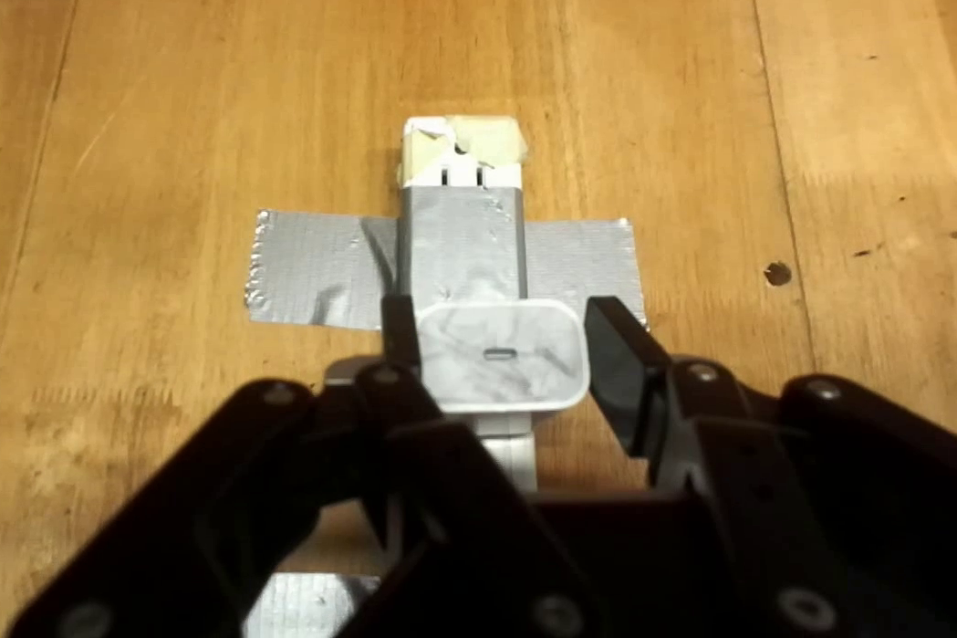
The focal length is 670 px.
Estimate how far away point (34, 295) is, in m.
0.268
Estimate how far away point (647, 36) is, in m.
0.301
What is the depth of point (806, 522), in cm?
8.0
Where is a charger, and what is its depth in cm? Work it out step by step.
Location: (501, 371)
Endpoints: (501, 301), (502, 413)
Apparent size = √((502 − 501)² + (413 − 301)²) = 112 px
Physical size ≈ 2.8 cm
Depth = focal length × physical size ÷ apparent size = 670 × 2.8 ÷ 112 = 16.7 cm
